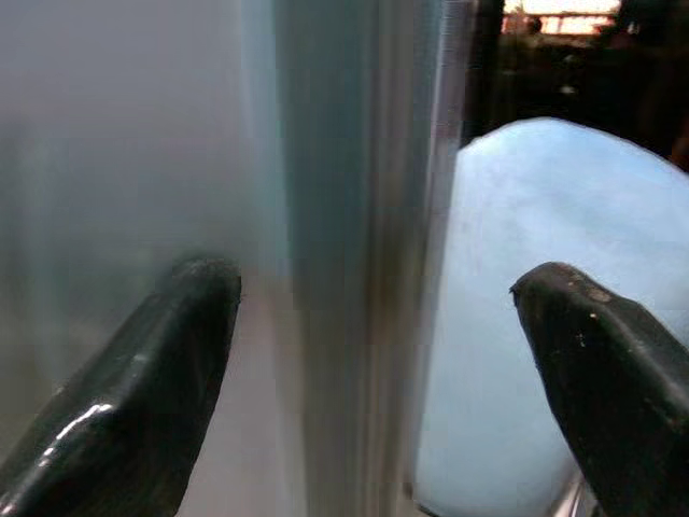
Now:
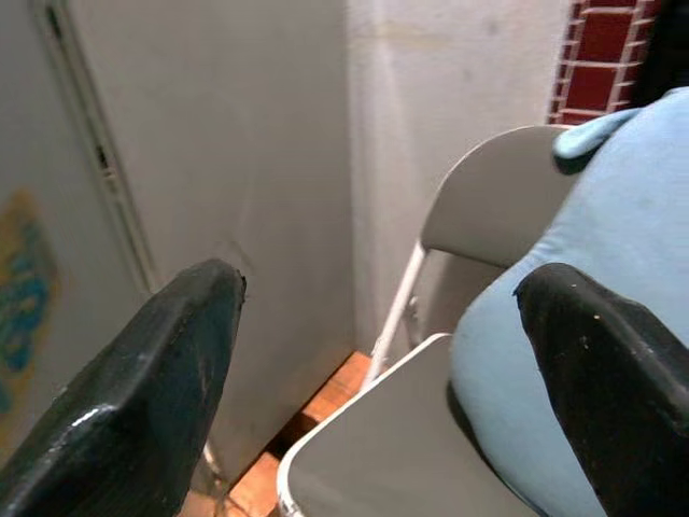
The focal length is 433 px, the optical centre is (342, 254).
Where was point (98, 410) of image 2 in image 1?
on the gripper
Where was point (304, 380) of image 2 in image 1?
hidden
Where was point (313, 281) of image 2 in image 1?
hidden
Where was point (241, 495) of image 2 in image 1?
out of view
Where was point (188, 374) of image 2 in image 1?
on the gripper
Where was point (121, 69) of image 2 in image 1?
out of view
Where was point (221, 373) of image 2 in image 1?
on the gripper
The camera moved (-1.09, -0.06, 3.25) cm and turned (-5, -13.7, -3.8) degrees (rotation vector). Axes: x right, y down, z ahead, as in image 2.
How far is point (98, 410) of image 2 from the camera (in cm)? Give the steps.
In image 1: it moves with the camera, so can't triangulate
Depth: about 5.6 cm
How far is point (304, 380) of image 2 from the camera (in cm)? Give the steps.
In image 1: hidden, so can't triangulate
Depth: about 91.5 cm
